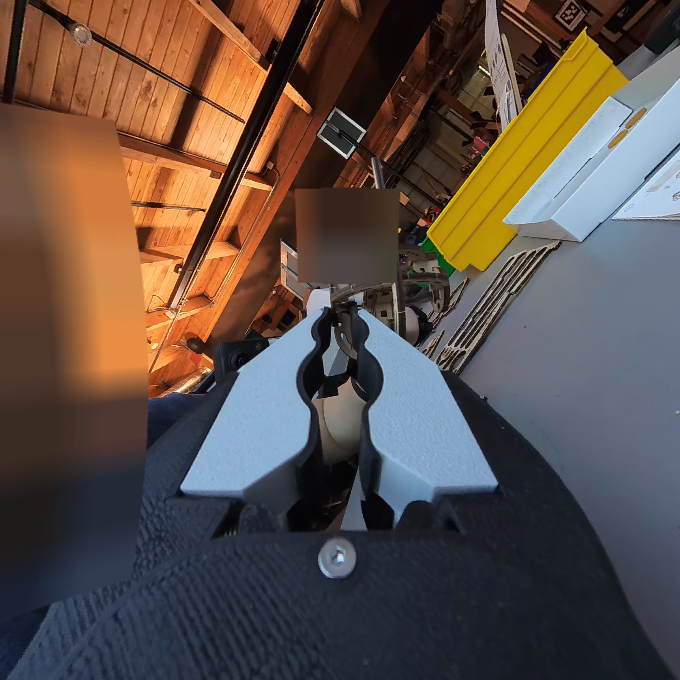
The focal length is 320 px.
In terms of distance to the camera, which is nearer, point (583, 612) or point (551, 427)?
point (583, 612)

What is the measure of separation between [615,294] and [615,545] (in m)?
0.144

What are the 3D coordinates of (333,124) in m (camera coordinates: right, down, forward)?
(-0.043, -1.611, 2.353)

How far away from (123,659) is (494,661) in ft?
0.155

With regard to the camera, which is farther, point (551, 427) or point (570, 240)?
point (570, 240)

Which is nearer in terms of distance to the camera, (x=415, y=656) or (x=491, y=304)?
(x=415, y=656)

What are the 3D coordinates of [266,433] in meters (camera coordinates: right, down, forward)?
(-0.017, 0.022, 0.076)

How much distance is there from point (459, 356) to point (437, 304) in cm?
20.5

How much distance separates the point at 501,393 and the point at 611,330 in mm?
76

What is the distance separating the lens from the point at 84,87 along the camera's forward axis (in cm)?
232.1

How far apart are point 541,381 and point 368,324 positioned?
5.47 inches

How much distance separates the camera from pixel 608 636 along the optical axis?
0.045 m

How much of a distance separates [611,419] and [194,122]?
14.183 feet

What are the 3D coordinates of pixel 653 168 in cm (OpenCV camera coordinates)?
(23.9, -13.0, 23.6)

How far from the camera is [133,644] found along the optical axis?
0.140 ft

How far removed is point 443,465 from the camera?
0.068 m

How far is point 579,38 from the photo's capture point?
373mm

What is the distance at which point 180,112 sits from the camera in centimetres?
313.7

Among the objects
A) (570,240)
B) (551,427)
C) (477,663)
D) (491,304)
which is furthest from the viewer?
(491,304)

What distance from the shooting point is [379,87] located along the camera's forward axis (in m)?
4.351

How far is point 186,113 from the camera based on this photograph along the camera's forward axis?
3212mm

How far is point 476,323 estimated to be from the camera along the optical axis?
0.347 metres

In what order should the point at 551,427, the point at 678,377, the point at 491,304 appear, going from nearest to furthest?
the point at 678,377 < the point at 551,427 < the point at 491,304
